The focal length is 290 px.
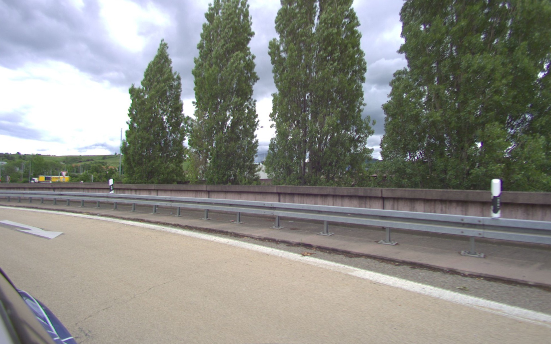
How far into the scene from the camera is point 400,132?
14.7m

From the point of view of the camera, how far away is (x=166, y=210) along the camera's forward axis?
11.1 metres

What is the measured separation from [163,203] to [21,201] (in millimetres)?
13659

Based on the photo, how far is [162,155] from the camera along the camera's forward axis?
28975 millimetres

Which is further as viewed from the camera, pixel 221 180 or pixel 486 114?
pixel 221 180

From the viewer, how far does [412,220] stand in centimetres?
492

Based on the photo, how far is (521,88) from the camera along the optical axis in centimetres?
978

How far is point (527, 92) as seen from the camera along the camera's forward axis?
1003 centimetres

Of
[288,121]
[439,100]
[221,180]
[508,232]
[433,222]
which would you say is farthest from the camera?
[221,180]

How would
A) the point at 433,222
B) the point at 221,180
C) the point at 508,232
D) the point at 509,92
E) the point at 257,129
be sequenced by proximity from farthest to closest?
the point at 257,129, the point at 221,180, the point at 509,92, the point at 433,222, the point at 508,232

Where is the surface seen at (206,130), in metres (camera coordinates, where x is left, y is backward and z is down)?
(5.09, -22.54, -3.15)

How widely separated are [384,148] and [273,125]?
312 inches

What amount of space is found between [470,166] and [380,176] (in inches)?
204

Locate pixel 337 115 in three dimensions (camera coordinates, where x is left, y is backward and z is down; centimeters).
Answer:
(-460, -1982, -376)

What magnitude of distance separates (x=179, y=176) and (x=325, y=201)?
24.6 m

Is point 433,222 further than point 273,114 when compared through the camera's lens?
No

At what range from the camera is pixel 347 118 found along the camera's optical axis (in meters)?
18.7

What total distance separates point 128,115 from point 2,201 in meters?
12.1

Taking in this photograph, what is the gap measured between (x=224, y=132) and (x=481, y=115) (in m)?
17.7

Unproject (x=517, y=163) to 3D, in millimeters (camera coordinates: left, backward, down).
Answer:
(-8318, -9663, -252)

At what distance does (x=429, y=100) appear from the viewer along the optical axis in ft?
36.7

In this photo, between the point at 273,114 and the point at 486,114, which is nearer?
the point at 486,114

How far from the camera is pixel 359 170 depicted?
62.0ft
